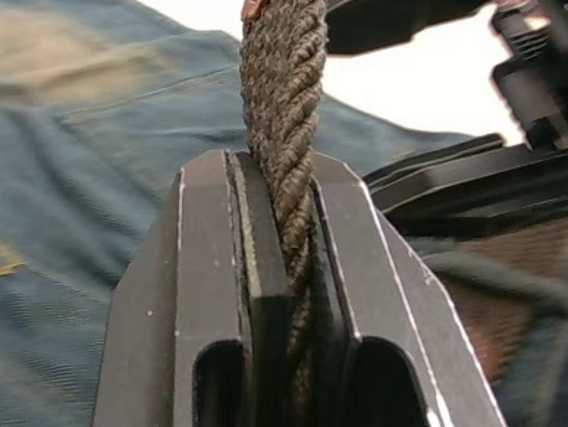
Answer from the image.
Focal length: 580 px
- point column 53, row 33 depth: 0.401m
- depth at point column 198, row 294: 0.061m
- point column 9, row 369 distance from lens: 0.178m
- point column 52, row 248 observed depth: 0.226m
